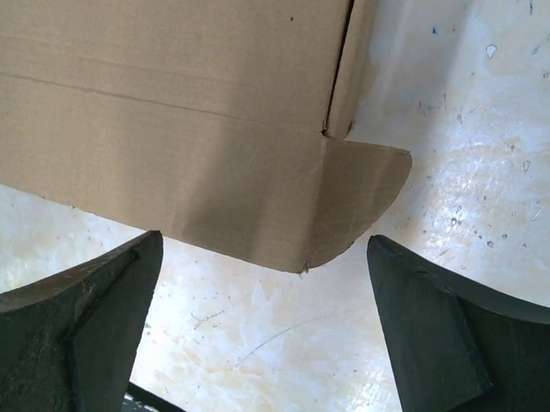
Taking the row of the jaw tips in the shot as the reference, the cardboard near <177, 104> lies above it.
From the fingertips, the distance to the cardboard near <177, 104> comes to 0.07m.
